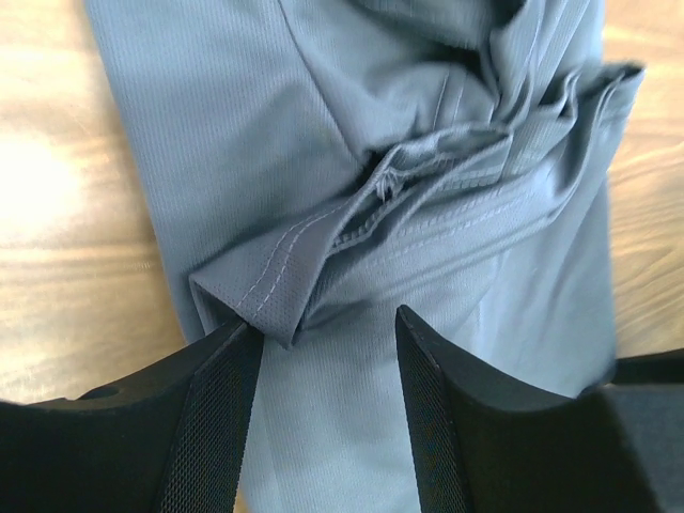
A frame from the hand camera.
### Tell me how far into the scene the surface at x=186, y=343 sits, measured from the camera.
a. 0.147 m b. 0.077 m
a.

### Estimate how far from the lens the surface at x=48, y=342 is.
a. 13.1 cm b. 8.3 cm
a.

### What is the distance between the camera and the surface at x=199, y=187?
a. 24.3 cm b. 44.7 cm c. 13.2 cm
c.

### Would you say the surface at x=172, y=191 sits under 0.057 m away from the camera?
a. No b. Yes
a.

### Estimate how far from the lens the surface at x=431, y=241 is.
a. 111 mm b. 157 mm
b.

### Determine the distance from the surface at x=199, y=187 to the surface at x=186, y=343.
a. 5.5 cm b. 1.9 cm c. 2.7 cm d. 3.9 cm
a.

